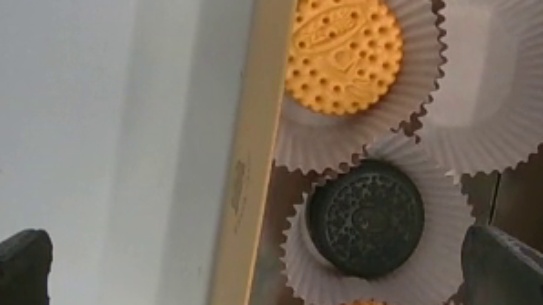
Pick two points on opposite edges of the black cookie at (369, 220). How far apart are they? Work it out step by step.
True size ~ 4.6 cm
Edges: (318, 249), (420, 193)
Apparent size = sqrt((420 - 318)**2 + (249 - 193)**2) = 116 px
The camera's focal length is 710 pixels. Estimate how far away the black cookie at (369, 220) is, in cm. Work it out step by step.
Depth = focal length * true size / apparent size = 710 * 4.6 / 116 = 28.2 cm
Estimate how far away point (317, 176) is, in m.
0.264
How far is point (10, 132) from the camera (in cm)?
25.8
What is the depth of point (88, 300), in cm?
27.4
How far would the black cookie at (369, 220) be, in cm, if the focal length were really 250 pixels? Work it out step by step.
Depth = focal length * true size / apparent size = 250 * 4.6 / 116 = 9.9 cm
